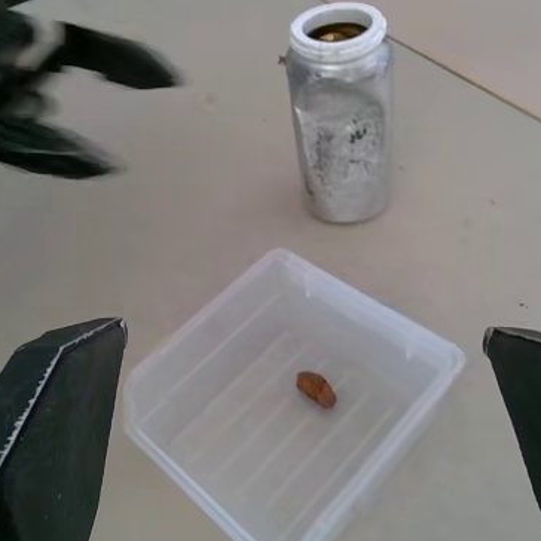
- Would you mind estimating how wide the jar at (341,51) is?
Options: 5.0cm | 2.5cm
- 5.0cm
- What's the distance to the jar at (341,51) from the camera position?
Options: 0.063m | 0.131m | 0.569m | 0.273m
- 0.273m
